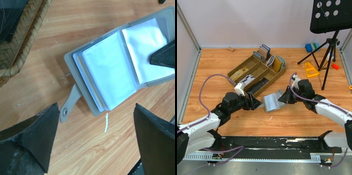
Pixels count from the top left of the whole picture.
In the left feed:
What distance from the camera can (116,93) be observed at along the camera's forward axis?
0.223 m

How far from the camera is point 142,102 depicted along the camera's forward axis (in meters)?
0.345

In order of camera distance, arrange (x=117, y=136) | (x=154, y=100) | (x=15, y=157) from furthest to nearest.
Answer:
(x=154, y=100) → (x=117, y=136) → (x=15, y=157)

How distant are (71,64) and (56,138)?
0.103 meters

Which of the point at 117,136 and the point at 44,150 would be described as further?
the point at 117,136

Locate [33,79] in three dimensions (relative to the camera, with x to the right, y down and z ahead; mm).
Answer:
(-70, -11, 210)

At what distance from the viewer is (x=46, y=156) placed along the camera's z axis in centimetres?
11.4

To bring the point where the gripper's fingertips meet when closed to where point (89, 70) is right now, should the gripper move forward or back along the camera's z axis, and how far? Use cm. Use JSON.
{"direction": "forward", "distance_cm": 5.0}

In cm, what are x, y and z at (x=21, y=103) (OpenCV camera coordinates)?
(-8.0, 1.9, 19.8)

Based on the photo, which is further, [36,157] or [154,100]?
[154,100]

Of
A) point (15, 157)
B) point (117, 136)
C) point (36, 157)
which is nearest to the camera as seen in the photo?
point (15, 157)

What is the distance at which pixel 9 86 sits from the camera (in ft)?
0.631

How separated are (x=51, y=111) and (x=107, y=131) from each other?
0.169 m

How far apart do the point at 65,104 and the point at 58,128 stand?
3.7cm

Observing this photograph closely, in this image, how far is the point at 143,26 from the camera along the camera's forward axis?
200 millimetres

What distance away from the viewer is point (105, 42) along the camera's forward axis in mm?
199

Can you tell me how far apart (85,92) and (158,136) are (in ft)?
0.452

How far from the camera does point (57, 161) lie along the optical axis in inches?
8.43

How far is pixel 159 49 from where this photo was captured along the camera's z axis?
212mm

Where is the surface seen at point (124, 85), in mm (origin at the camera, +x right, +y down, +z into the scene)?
(54, -3, 227)

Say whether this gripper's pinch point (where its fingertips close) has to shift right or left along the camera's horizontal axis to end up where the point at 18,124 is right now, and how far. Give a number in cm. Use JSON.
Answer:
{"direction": "left", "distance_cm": 4.9}

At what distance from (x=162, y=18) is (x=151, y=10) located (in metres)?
0.270

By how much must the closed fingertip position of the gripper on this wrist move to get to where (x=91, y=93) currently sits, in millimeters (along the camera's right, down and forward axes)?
(-3, -11, 66)

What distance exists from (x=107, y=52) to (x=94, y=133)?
13.2 cm

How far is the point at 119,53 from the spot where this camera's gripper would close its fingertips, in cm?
9.7

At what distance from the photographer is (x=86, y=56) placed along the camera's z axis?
0.192 m

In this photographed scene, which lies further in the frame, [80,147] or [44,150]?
[80,147]
